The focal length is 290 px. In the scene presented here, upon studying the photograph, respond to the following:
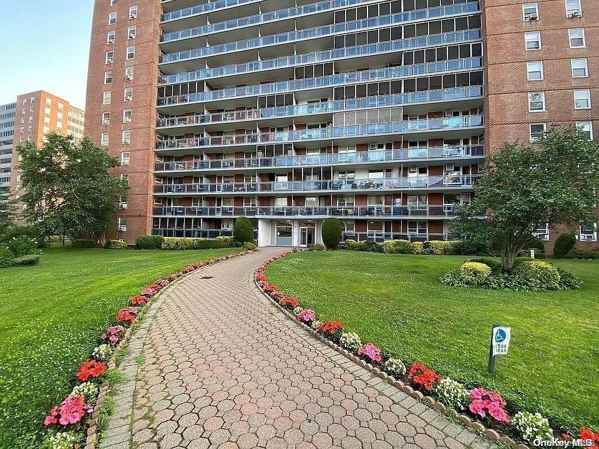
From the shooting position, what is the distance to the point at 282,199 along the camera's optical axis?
30.2 metres

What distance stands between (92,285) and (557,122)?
3189cm

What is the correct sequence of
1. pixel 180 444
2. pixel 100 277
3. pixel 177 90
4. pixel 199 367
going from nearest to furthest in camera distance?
1. pixel 180 444
2. pixel 199 367
3. pixel 100 277
4. pixel 177 90

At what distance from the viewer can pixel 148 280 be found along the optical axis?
10445 mm

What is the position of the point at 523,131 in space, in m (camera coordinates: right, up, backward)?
(17.92, 7.45, -22.91)

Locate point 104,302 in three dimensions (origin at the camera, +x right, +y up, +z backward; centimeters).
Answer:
(-519, -207, -763)

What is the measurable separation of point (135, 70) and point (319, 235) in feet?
93.1

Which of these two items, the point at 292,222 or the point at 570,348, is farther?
the point at 292,222

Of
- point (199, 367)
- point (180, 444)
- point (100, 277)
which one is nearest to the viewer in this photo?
point (180, 444)

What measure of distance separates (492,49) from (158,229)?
119 feet

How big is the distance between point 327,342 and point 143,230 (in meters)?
31.6

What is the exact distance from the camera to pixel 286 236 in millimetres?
30516

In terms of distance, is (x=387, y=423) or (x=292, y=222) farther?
(x=292, y=222)

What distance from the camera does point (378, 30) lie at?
1073 inches

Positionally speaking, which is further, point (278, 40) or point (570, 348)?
point (278, 40)

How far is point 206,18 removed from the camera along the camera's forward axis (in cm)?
3291

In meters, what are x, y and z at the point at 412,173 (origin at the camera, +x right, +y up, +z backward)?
(10.41, 4.76, -26.52)

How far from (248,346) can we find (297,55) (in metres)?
30.8

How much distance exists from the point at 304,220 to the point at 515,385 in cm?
2636

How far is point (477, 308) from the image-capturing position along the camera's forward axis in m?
7.07

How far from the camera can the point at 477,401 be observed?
314cm

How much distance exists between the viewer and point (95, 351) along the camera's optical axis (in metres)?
4.51

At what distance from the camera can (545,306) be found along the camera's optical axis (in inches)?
286
